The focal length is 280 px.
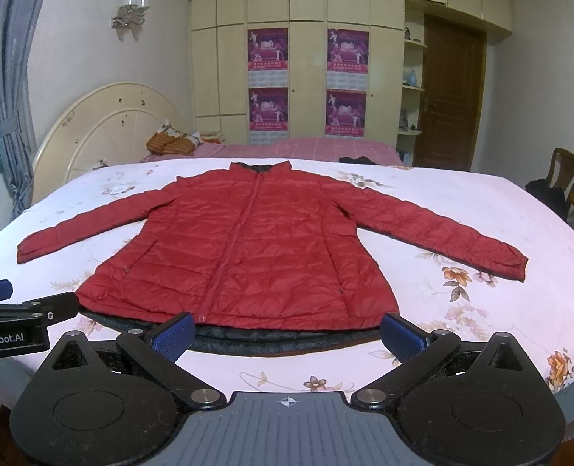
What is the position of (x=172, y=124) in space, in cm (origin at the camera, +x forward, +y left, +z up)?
(222.1, 99.5, 96.1)

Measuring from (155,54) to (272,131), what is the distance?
1355 millimetres

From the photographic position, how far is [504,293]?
0.345 m

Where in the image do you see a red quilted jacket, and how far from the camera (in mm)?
[247,243], 440 mm

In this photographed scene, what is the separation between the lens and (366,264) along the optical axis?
35.1 centimetres

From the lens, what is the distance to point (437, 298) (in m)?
0.348

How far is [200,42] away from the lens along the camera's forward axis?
2.237 meters

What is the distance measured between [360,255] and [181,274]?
9.64 inches

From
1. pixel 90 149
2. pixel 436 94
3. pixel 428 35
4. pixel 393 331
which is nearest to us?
pixel 393 331

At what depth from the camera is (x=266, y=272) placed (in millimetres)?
370

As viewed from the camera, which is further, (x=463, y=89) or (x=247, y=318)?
(x=463, y=89)

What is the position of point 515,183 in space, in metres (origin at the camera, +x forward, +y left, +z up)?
(2.164, -2.325, 0.549)

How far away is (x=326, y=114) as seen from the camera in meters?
2.515

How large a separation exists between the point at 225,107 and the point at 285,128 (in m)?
0.645

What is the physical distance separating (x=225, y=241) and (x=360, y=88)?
2442 mm

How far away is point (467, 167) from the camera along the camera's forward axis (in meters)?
2.911

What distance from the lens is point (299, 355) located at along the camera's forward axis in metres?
0.273

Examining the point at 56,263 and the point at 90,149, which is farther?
the point at 90,149
